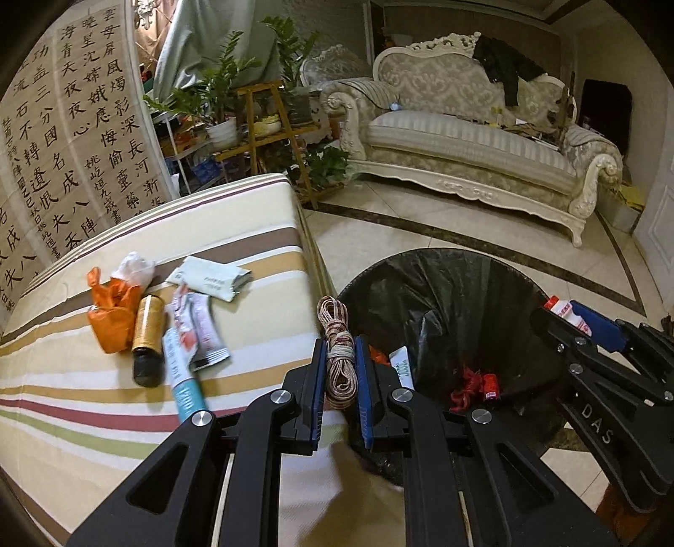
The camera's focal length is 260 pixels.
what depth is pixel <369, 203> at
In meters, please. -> Around 1.458 m.
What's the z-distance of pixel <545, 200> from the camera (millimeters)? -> Around 1058 mm.
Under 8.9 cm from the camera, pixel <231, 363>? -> No.
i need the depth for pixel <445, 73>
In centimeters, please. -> Around 128.3 cm.
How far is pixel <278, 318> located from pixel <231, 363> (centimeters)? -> Around 4.3 cm.
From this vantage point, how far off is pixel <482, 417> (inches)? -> Around 2.5 in.
